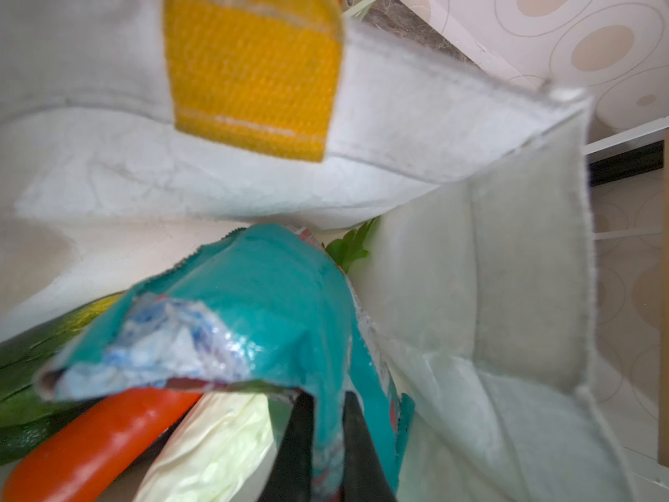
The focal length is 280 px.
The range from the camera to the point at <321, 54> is 6.0 centimetres.
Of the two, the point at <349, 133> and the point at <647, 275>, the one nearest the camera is the point at <349, 133>.
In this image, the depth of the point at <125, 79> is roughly 5.7 centimetres.
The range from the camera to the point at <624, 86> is 39.4 centimetres.
